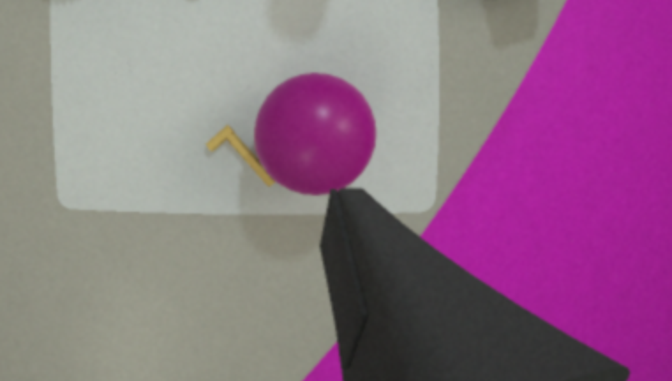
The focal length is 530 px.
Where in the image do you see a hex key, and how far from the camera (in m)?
[240,150], 0.312 m

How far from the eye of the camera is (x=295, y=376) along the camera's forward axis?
0.358 metres

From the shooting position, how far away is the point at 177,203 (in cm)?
32.1

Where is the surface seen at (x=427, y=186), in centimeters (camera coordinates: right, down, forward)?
(5.8, -0.2, 33.5)

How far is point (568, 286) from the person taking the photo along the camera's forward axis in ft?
4.379

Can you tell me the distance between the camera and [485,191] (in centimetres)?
124.5

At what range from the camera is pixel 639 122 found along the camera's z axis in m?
1.255

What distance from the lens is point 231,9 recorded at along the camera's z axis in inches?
11.70

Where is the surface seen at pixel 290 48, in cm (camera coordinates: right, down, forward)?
(-2.6, -8.4, 30.6)

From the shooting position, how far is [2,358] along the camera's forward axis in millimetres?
338

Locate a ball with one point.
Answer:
(314, 133)

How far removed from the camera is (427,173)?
0.333 metres
